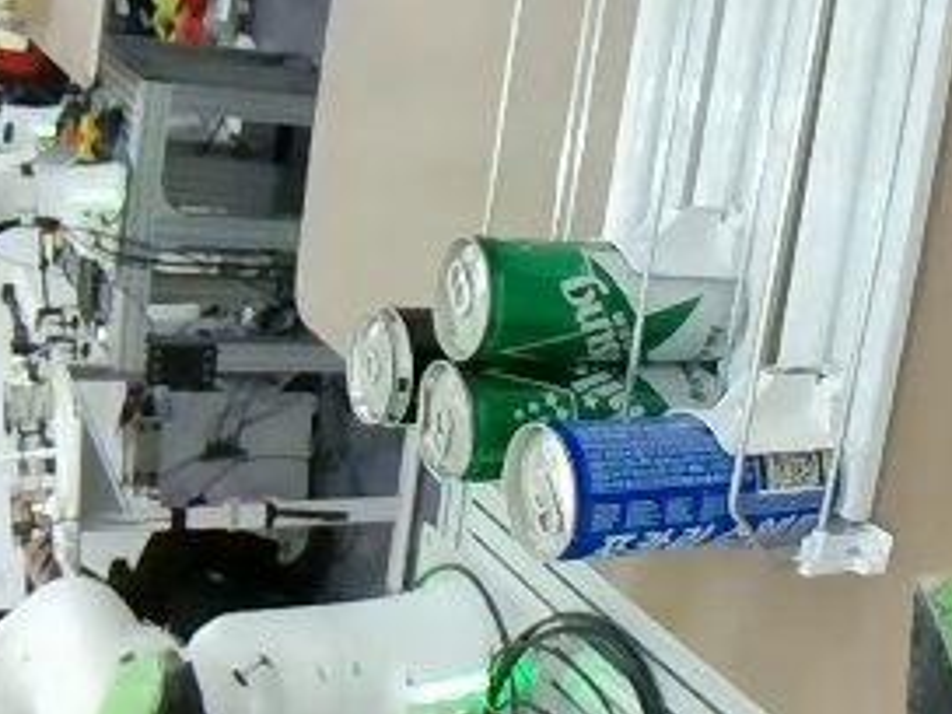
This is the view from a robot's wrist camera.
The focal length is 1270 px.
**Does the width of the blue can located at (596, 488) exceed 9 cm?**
No.

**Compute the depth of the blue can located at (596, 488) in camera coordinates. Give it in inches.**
18 in.

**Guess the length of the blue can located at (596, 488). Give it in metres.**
0.13 m.

